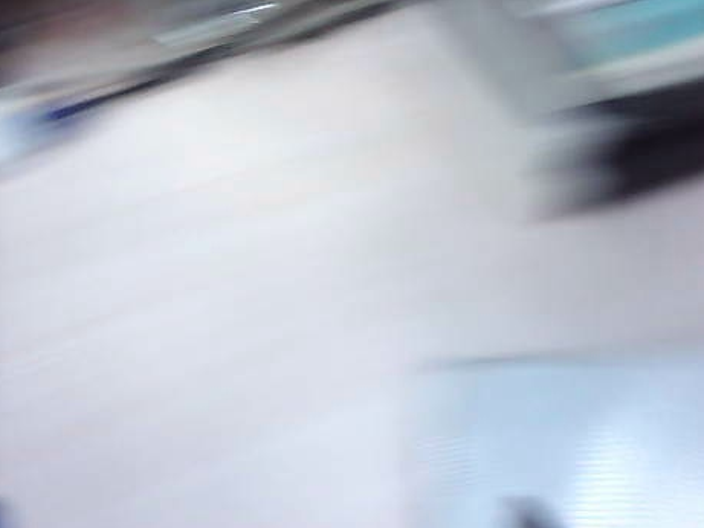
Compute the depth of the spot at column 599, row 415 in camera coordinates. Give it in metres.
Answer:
0.319 m
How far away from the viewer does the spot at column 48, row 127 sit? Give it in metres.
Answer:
0.435 m
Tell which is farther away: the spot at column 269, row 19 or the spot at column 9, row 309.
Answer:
The spot at column 269, row 19
